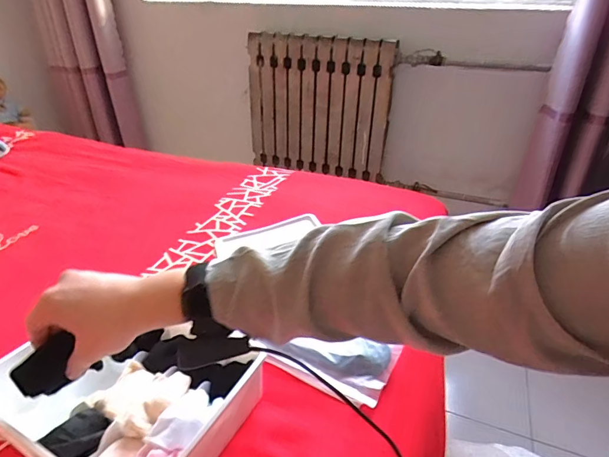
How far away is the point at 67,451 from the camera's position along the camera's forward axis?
40.6 centimetres

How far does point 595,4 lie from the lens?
144.3 cm

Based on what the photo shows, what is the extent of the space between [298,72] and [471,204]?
0.896 metres

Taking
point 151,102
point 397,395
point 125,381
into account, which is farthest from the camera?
point 151,102

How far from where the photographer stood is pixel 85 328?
0.396 metres

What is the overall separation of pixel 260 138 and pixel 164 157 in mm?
608

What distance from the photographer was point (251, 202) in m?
0.981

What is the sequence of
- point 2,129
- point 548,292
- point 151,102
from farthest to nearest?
point 151,102, point 2,129, point 548,292

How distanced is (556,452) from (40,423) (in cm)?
113.1

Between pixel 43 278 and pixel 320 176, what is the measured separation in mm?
650

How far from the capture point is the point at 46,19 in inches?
68.86

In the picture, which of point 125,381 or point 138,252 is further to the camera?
point 138,252

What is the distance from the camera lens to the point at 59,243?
2.751 ft

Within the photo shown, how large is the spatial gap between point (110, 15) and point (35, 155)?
31.94 inches

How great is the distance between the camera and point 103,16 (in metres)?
1.713

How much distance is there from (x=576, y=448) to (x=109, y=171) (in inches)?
55.98

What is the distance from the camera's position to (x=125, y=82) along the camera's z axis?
187.8 centimetres

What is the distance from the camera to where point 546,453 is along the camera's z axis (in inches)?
40.16

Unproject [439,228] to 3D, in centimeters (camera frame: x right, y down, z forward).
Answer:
(10.7, 0.0, 32.3)

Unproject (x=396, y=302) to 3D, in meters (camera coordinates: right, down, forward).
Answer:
(0.078, 0.063, 0.343)

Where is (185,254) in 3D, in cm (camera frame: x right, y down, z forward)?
(-23.7, 5.1, 81.3)

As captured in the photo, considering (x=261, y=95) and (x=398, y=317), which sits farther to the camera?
(x=261, y=95)

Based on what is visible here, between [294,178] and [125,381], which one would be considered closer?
[125,381]
